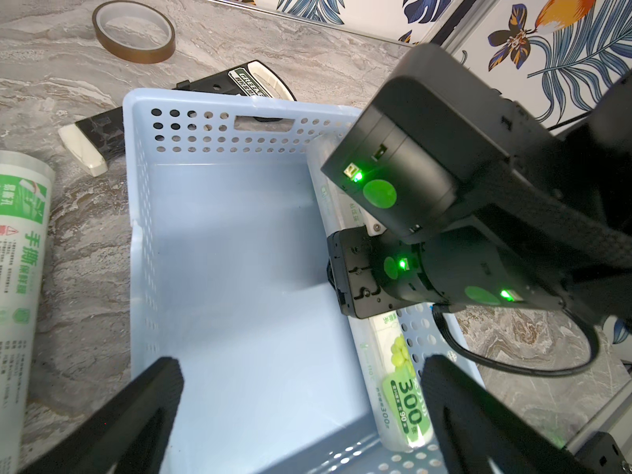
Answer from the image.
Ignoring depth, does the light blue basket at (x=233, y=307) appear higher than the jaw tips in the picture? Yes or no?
Yes.
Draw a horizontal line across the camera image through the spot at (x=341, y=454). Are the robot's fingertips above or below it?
Above.
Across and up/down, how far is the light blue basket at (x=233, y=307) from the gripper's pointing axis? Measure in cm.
7 centimetres left and 9 centimetres down.
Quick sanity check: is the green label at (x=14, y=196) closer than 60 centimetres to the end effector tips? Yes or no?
Yes.
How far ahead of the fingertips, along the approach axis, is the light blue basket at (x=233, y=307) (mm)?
131 millimetres.
